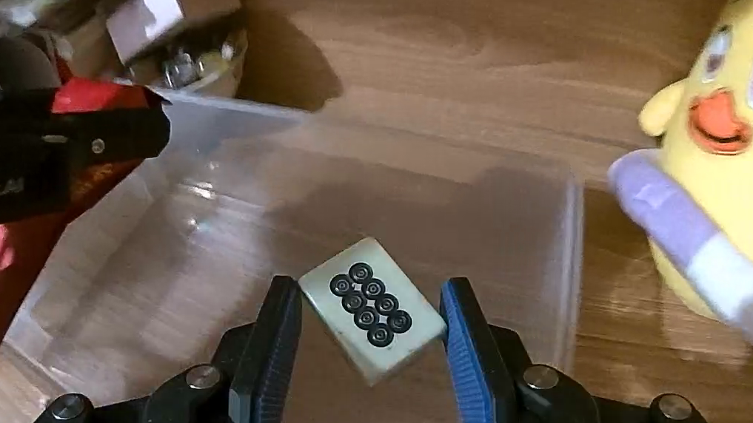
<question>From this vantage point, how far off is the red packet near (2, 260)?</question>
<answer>~12.2 cm</answer>
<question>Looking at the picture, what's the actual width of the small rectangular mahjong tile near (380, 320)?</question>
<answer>~2.4 cm</answer>
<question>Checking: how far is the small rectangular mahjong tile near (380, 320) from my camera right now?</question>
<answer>~11.0 cm</answer>
